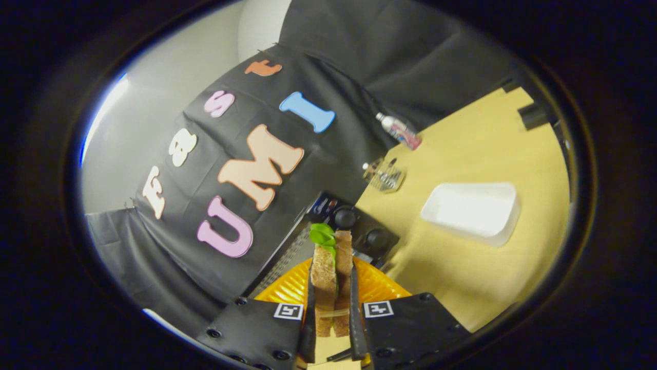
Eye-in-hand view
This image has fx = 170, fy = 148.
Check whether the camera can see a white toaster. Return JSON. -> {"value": false}
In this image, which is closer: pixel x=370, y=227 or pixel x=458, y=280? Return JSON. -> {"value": "pixel x=458, y=280"}
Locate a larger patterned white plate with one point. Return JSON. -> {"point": null}
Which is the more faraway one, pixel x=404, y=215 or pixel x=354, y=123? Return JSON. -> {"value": "pixel x=354, y=123"}
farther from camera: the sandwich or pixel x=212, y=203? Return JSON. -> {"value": "pixel x=212, y=203"}
